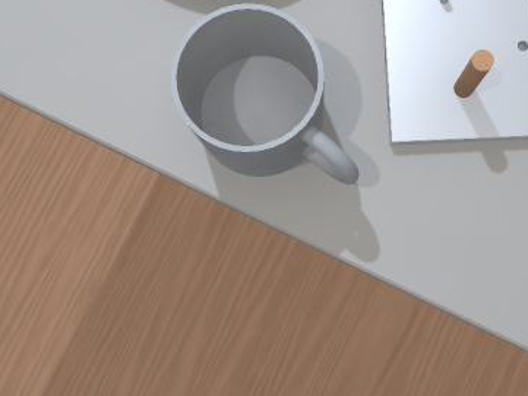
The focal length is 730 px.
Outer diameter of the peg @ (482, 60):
12 mm
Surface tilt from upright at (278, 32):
0 degrees
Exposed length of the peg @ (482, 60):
55 mm
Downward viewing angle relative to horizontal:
81 degrees
